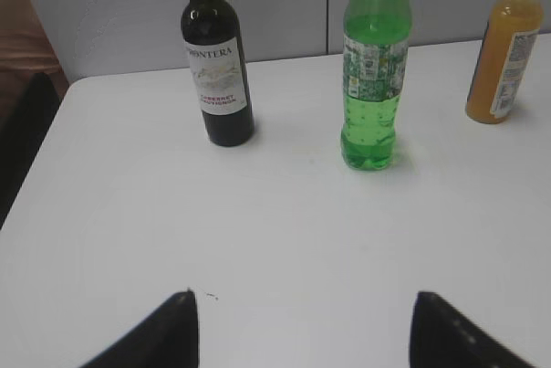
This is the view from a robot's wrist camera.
[request] Along the gripper's pointing direction, would the green sprite bottle at x=378, y=25 lie beyond a 10 cm advance?
[reply] yes
[request] Q: Based on the wrist camera image, which vertical direction must the end effector shift to point directly at the green sprite bottle at x=378, y=25? Use a full sentence.
[reply] Seen from the hand camera, aiming at the green sprite bottle at x=378, y=25 calls for a shift up.
[request] What's the horizontal offset of the green sprite bottle at x=378, y=25 from the tool tip in this view? Use a full sentence.
[reply] Centering the tool tip on the green sprite bottle at x=378, y=25 calls for a sideways translation of 6.4 cm to the right.
